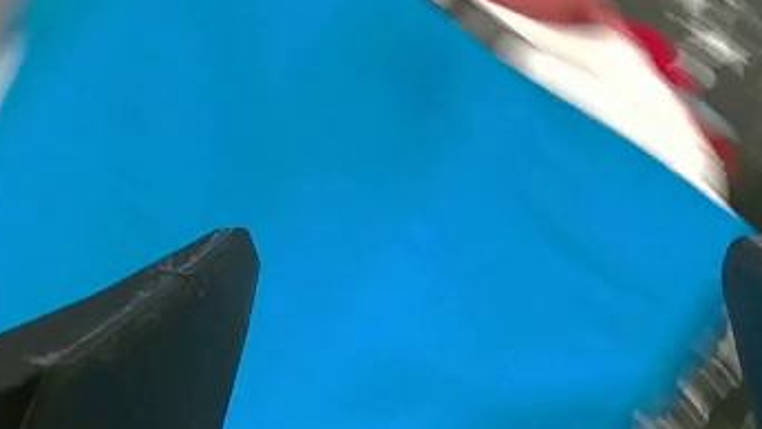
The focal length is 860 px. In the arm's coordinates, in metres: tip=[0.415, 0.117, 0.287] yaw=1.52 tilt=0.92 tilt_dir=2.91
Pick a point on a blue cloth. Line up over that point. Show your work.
Blue cloth: at (489, 279)
Where the gripper would land: (391, 217)
Offset right in the picture ≈ 0.033 m
Offset up in the picture ≈ -0.020 m
Picture right, in the arm's axes = (cos(yaw), sin(yaw)) = (cos(1.52), sin(1.52)) = (0.051, 0.999)
Picture up, in the arm's axes = (-sin(yaw), cos(yaw)) = (-0.999, 0.051)
Move = offset right · picture right + offset up · picture up = 0.033 · (0.051, 0.999) + (-0.020) · (-0.999, 0.051) = (0.022, 0.032) m
Goal = tip + move = (0.415, 0.117) + (0.022, 0.032) = (0.437, 0.149) m
Length of the move = √(0.022² + 0.032²) = 0.039 m
Lined up to begin with (within 0.02 m)? 0.039 ≥ 0.02, so no
